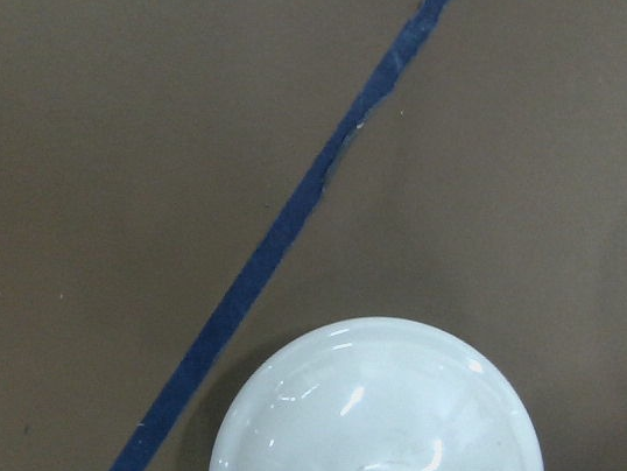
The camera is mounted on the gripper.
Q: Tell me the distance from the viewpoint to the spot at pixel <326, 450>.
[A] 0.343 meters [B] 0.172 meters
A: B
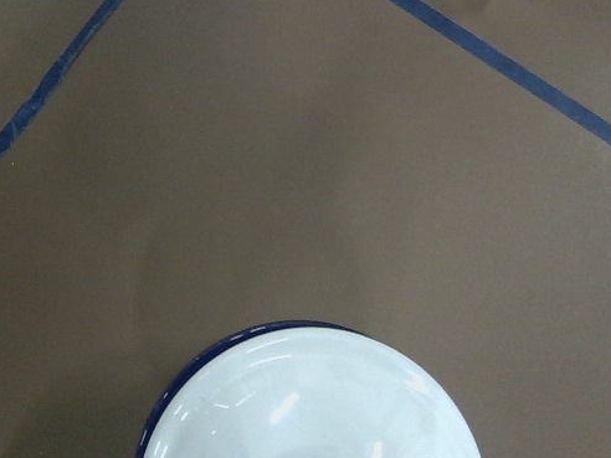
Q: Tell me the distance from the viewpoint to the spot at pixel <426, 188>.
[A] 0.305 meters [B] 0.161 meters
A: A
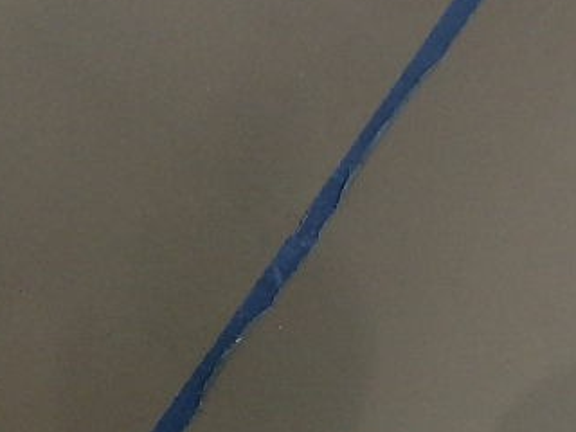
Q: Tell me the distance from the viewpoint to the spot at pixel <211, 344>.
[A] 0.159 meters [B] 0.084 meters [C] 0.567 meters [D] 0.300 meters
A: D
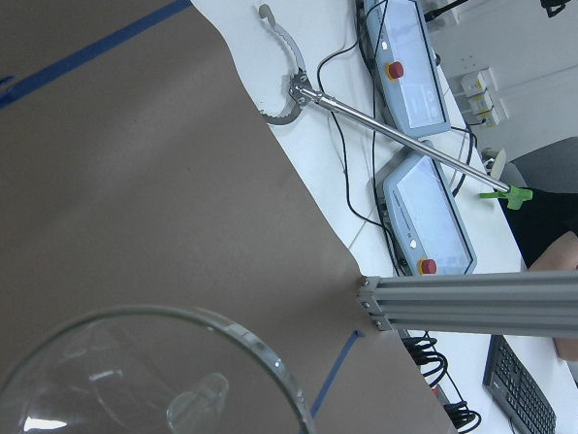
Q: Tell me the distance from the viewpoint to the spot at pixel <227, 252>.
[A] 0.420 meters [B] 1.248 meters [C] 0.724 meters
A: A
